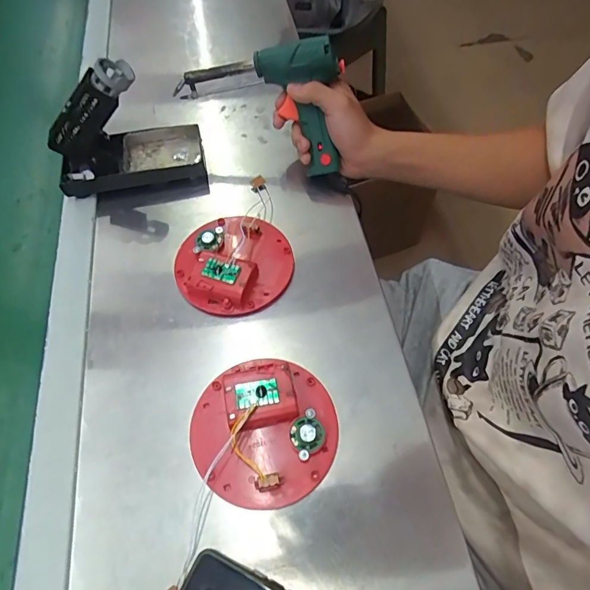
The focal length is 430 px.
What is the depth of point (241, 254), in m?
0.434
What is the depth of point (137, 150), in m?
0.449
